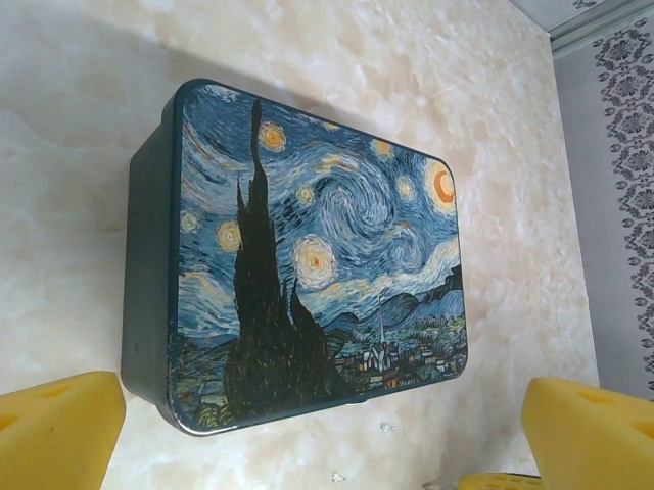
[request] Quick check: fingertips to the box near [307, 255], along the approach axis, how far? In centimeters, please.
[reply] 8.2 cm along the approach axis.
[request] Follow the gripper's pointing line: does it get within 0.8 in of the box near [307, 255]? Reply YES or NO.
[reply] YES
